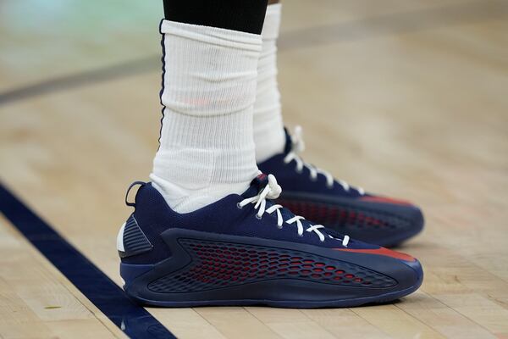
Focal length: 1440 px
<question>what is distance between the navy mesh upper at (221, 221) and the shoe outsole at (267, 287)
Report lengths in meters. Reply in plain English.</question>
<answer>Straight-line distance, the navy mesh upper at (221, 221) to the shoe outsole at (267, 287): 0.086 meters.</answer>
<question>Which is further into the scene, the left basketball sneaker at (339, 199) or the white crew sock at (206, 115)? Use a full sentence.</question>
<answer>Of the left basketball sneaker at (339, 199) and the white crew sock at (206, 115), the one sitting further away is the left basketball sneaker.</answer>
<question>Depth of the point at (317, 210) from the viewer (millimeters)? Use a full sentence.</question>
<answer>In camera coordinates, the point at (317, 210) has a depth of 1706 millimeters.</answer>
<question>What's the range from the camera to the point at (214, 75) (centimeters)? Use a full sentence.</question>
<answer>From the lens, the point at (214, 75) is about 145.3 centimeters away.</answer>
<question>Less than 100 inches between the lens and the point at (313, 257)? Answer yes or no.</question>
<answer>yes</answer>
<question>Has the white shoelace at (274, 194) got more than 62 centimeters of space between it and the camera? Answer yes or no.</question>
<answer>yes</answer>
